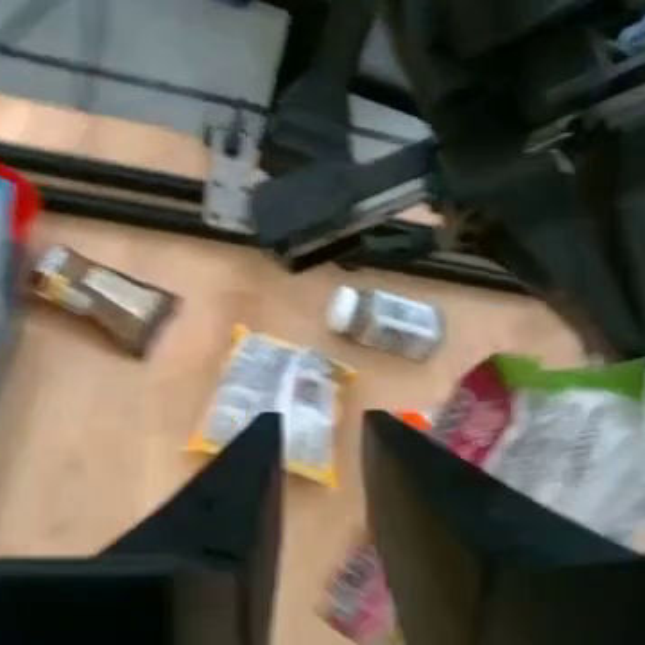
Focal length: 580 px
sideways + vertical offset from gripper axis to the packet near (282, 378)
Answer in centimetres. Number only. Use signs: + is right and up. [0.3, -14.2]
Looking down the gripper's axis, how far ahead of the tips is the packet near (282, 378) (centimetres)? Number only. 33.0
